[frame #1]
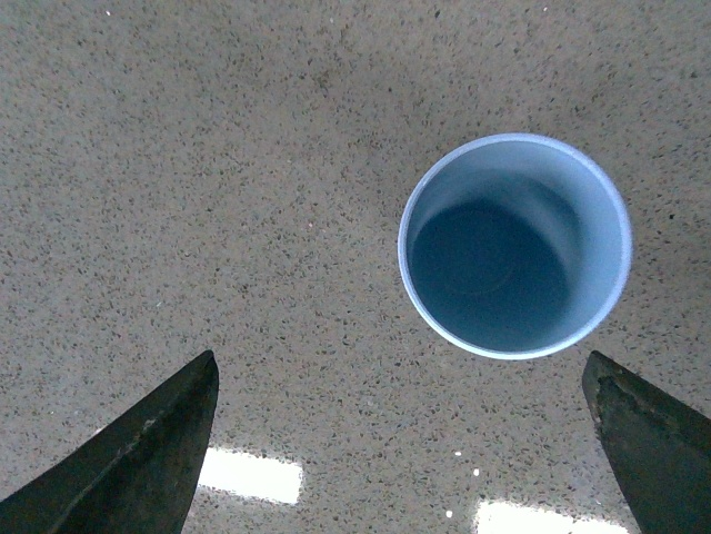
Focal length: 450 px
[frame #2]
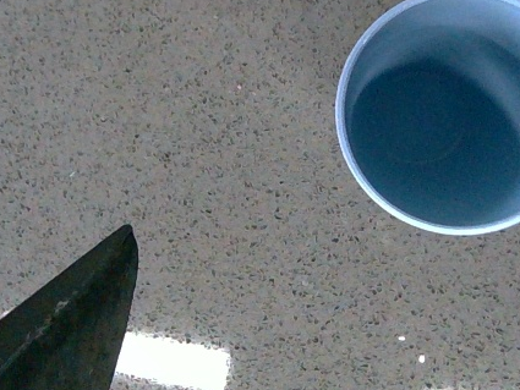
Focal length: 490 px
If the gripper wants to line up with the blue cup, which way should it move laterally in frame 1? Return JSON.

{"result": "right"}

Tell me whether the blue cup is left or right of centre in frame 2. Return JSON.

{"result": "right"}

